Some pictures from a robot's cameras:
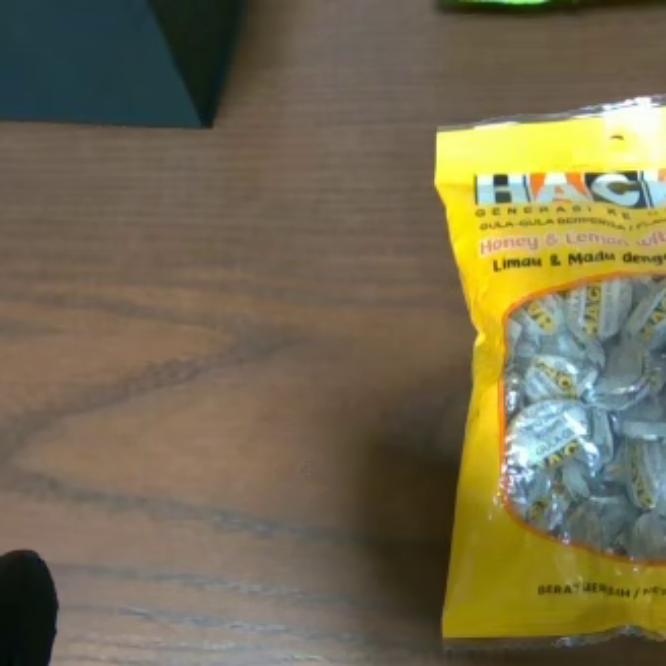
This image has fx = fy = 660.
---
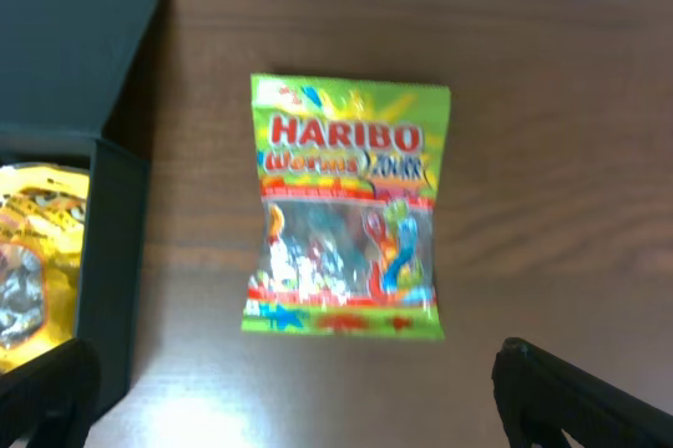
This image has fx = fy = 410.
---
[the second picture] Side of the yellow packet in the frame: left.
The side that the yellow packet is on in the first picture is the right.
